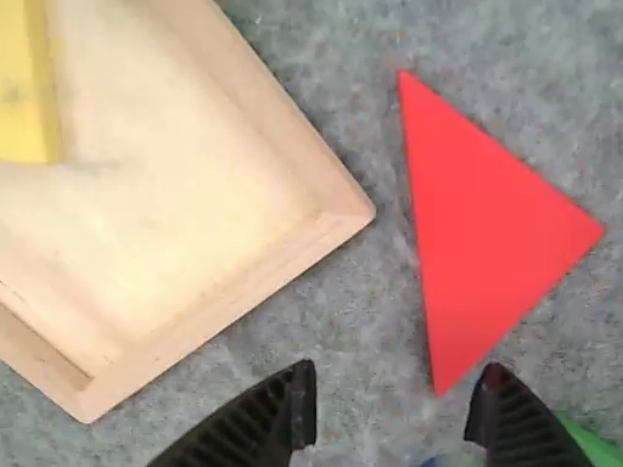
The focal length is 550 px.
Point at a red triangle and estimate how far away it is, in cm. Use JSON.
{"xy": [482, 242], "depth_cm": 14.9}
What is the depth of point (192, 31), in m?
0.126
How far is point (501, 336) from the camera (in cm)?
16.0
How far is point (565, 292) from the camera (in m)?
0.163
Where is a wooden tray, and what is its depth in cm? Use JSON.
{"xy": [282, 134], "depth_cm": 13.6}
